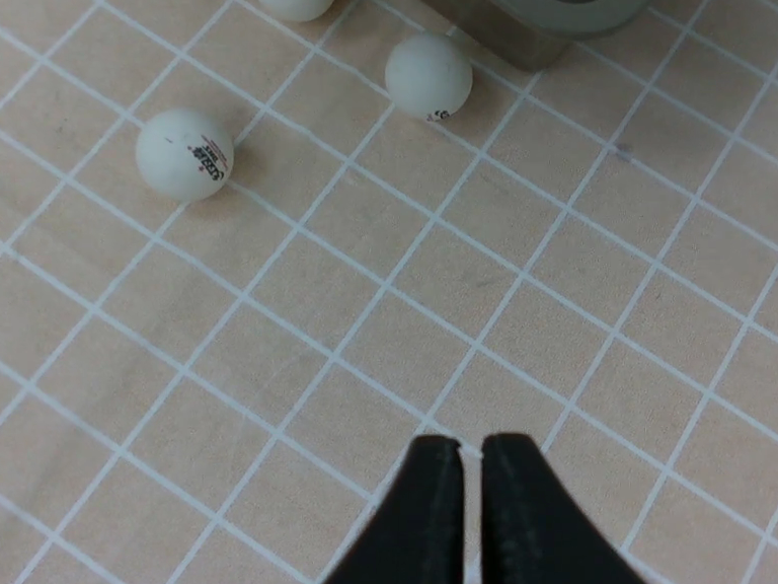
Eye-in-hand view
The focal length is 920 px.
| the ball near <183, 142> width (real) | 1.5 in |
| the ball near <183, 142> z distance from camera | 14.9 in |
